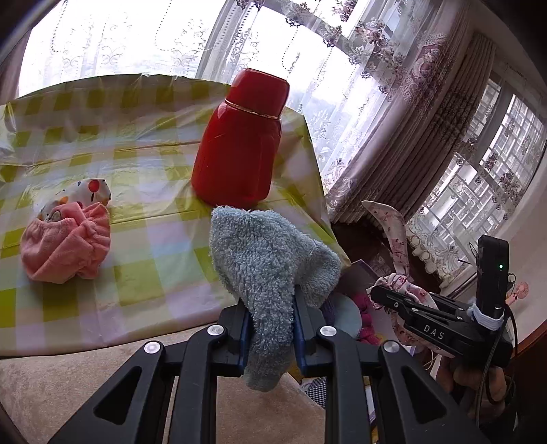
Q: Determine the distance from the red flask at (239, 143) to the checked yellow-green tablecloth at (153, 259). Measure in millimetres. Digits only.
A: 194
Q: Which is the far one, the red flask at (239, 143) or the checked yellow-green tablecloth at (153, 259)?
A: red flask
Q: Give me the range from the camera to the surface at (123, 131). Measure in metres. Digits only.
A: 0.400
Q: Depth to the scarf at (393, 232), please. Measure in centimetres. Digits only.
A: 20.7
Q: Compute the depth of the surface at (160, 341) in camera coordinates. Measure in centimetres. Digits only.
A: 16.9
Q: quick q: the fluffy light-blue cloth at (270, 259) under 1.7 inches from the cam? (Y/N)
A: N
